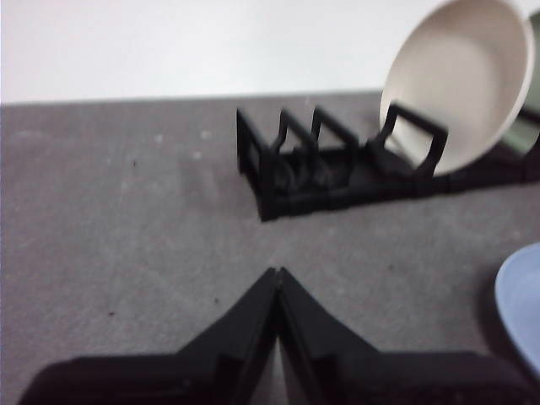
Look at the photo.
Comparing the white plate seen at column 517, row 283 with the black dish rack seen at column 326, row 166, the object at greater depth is the black dish rack.
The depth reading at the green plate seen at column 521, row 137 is 475 mm.
